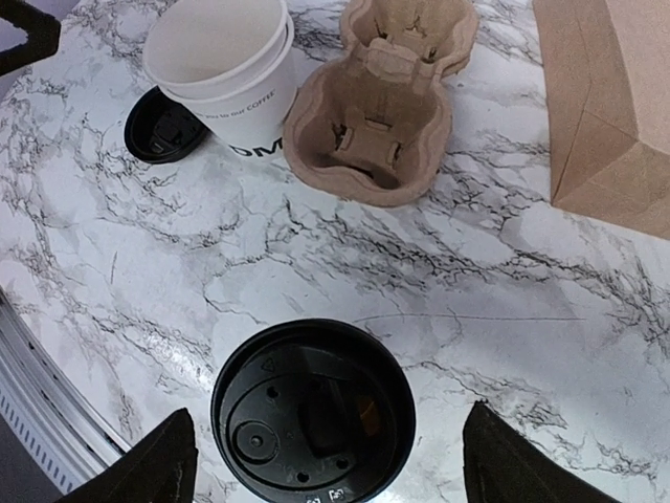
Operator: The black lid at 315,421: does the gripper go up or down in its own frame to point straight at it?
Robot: To aim directly at the black lid at 315,421, the end effector must shift, in its own frame, down.
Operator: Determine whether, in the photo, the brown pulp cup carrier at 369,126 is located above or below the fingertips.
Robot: The brown pulp cup carrier at 369,126 appears above the fingertips in the photo.
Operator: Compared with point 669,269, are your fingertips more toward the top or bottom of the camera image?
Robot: The fingertips are nearer the bottom of the camera image than point 669,269.
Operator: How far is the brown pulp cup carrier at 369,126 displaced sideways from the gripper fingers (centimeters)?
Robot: Lining my fingers up with the brown pulp cup carrier at 369,126 takes a sideways move of 3.3 centimeters to the right.
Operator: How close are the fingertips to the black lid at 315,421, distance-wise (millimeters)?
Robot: The black lid at 315,421 is located 38 millimeters from the end effector's fingertips.
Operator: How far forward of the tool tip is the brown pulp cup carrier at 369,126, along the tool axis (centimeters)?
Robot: The remaining forward travel before the fingers are even with the brown pulp cup carrier at 369,126 is 21.9 centimeters.
